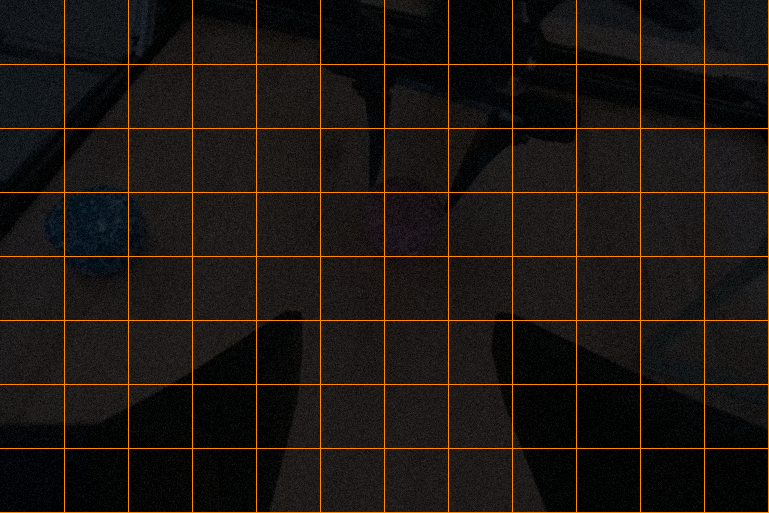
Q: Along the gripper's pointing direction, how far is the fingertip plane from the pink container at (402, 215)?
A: 25.1 cm
